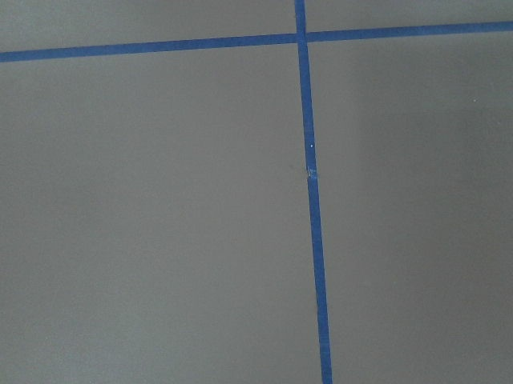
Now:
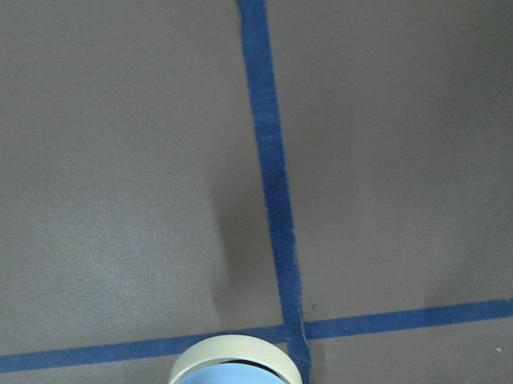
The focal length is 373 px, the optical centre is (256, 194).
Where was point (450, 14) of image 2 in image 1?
[394, 307]
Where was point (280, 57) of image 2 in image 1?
[328, 317]
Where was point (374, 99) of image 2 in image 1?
[366, 337]
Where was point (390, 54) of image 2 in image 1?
[372, 320]
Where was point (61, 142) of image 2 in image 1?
[231, 344]
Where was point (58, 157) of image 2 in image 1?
[228, 351]
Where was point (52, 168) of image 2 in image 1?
[224, 355]
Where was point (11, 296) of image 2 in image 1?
out of view
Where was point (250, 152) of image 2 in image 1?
[313, 355]
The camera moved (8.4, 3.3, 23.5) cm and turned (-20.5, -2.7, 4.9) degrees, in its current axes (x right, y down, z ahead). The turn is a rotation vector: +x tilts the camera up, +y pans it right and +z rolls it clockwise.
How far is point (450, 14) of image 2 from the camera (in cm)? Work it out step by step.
Same point in image 1: (394, 307)
Lens distortion: small
With the camera's turn undone = (394, 307) rotated by (20.5, 2.7, -4.9) degrees = (412, 159)
Parallax in y = 159 - 14 = 145 px
Pixels from centre = 159 - 194 = -35 px
Depth = (focal length · move down - pixels from centre · move ahead) / parallax = (373 · 3.3 - (-35) · 23.5) / 145 = (1230.9 - (-822.5)) / 145 = 2053.4 / 145 = 14.2 cm
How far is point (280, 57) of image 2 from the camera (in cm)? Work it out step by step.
Same point in image 1: (328, 317)
Lens distortion: small
With the camera's turn undone = (328, 317) rotated by (20.5, 2.7, -4.9) degrees = (347, 173)
Parallax in y = 173 - 57 = 116 px
Pixels from centre = 173 - 194 = -21 px
Depth = (focal length · move down - pixels from centre · move ahead) / parallax = (373 · 3.3 - (-21) · 23.5) / 116 = (1230.9 - (-493.5)) / 116 = 1724.4 / 116 = 14.9 cm
